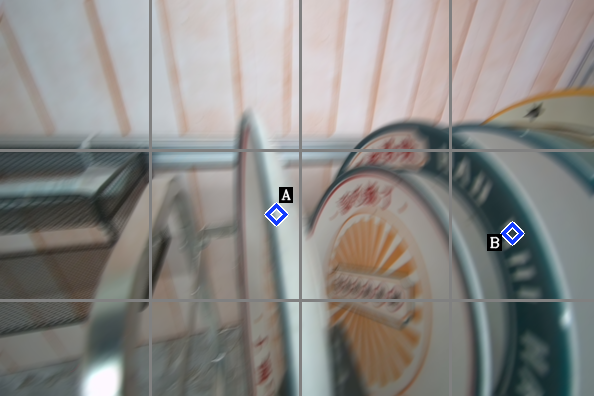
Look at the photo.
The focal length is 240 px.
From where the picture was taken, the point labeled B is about 3.6 in away.
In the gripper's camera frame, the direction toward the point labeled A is up.
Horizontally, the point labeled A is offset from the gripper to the left.
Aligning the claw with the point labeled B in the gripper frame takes 2.8 in to the right and 1.5 in up.
